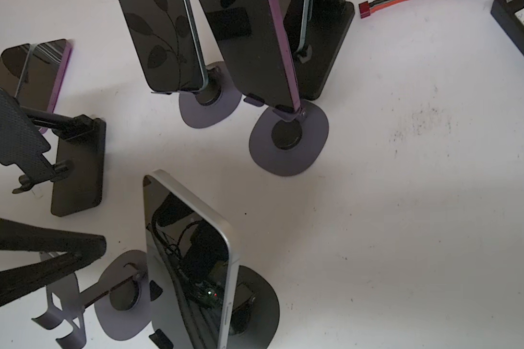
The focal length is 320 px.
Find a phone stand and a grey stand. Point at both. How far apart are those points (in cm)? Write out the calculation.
Phone stand: at (207, 107), depth ≈ 38.5 cm
Grey stand: at (287, 143), depth ≈ 33.3 cm
Gap across the image ≈ 10.8 cm
Depth gap = 38.5 - 33.3 = 5.2 cm
Straight-line distance = sqrt(gap across the image^2 + depth gap^2) = sqrt(10.8^2 + 5.2^2) = 12.0 cm
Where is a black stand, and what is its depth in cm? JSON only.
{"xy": [3, 123], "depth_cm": 32.8}
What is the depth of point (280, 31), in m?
0.215
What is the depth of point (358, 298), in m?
0.275
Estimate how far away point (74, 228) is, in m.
0.397
